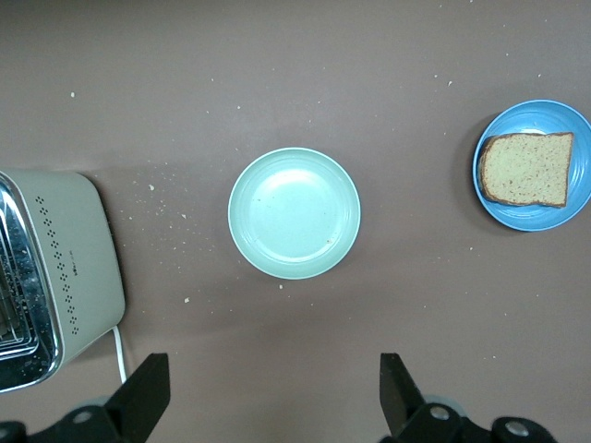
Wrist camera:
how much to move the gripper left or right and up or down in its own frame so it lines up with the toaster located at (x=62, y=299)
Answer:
25.9 cm to the left and 4.3 cm down
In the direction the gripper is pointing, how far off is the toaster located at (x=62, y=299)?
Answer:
23.7 cm
